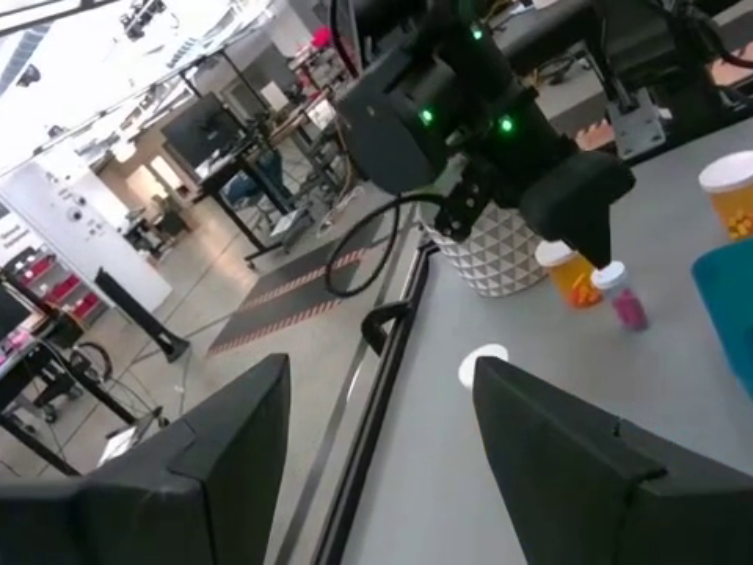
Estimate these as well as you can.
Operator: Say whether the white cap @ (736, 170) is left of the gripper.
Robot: no
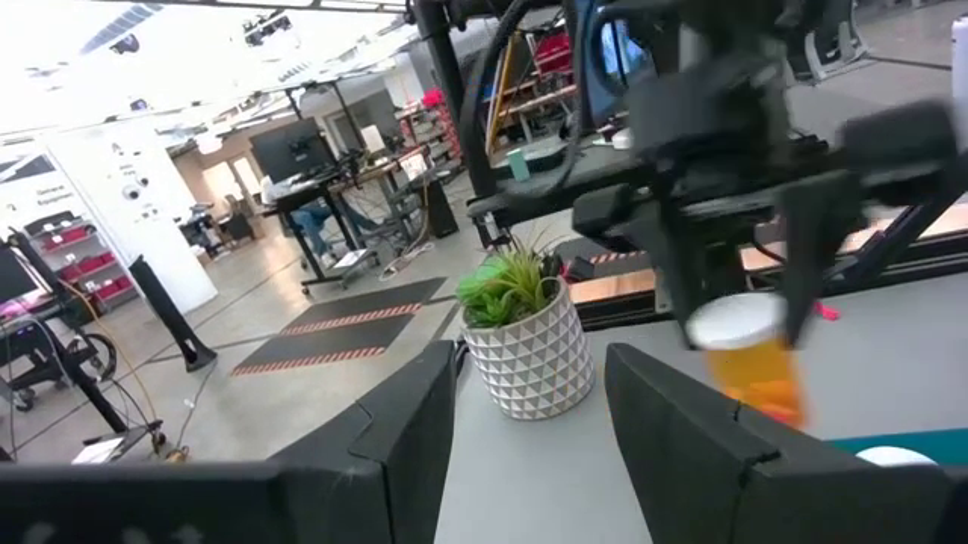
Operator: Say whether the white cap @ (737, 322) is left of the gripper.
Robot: no
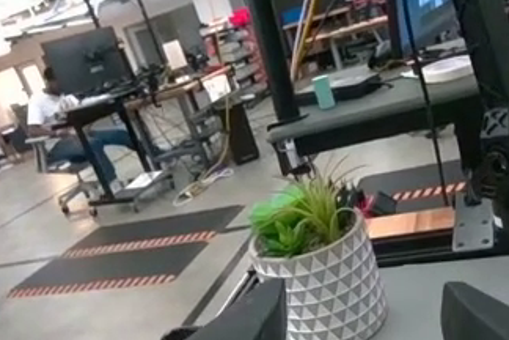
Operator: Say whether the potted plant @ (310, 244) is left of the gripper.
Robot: yes
